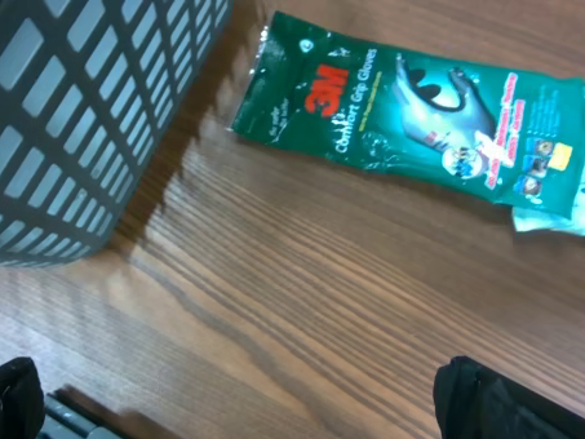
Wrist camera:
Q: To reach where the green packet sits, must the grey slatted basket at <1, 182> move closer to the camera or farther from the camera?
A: farther
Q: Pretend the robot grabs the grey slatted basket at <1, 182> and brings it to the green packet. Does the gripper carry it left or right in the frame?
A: right
